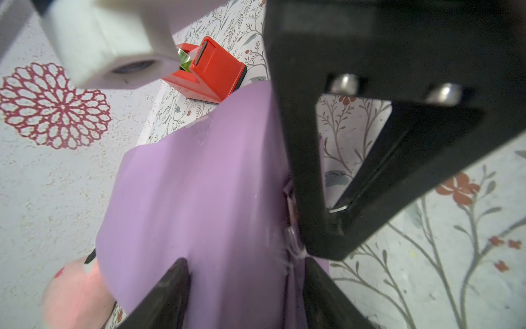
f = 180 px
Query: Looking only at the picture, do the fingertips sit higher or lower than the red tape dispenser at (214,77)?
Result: lower
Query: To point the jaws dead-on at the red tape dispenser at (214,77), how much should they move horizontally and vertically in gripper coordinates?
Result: left 4.0 centimeters, up 7.3 centimeters
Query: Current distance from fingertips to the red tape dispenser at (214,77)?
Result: 21.7 centimeters
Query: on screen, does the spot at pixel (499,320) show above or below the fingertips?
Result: below
